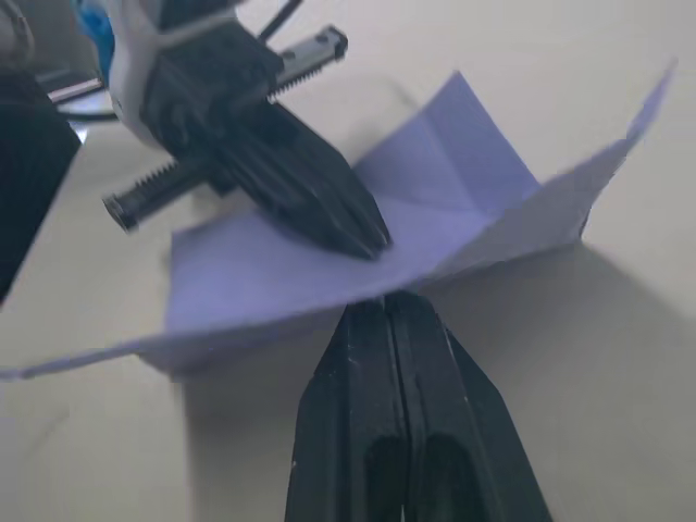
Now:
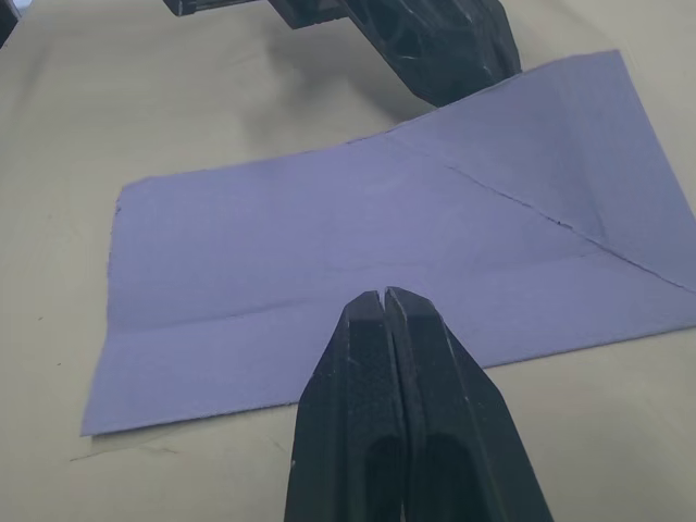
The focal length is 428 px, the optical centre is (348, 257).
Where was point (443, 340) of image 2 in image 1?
on the gripper
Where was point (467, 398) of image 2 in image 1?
on the gripper
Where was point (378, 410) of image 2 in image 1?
on the gripper
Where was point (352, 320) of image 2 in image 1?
on the gripper
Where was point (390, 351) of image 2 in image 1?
on the gripper
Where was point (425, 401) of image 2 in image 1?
on the gripper
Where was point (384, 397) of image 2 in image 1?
on the gripper
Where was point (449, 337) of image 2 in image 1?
on the gripper
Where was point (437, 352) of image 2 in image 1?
on the gripper
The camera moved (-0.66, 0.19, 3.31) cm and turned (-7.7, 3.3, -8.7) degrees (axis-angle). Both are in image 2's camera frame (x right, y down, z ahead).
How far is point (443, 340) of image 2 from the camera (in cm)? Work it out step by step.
In image 1: it moves with the camera, so can't triangulate
Depth by eye ≈ 7.0 cm
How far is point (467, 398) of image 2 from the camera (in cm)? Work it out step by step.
In image 1: it moves with the camera, so can't triangulate
Depth by eye ≈ 6.1 cm
